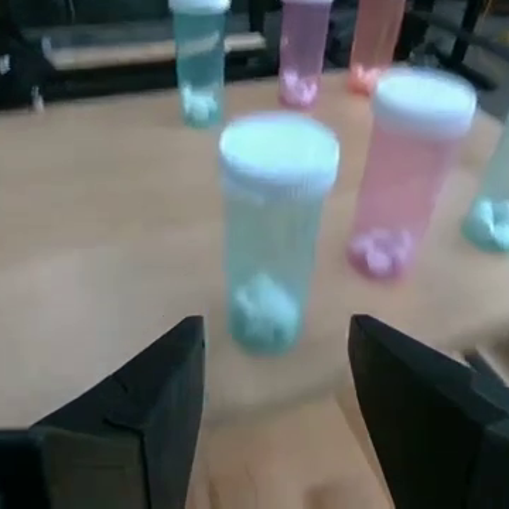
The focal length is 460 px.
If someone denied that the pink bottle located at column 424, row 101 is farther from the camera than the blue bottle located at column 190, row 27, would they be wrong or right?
Right
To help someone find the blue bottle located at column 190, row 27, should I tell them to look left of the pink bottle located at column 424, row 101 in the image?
Yes
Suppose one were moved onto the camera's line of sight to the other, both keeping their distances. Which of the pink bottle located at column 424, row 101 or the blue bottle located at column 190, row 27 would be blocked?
The blue bottle
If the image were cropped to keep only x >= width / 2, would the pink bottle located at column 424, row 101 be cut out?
No
